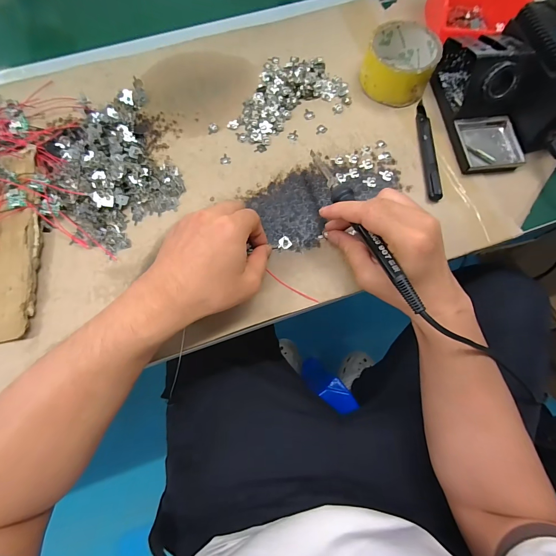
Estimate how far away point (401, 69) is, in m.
0.360
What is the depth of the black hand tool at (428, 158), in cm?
37.0
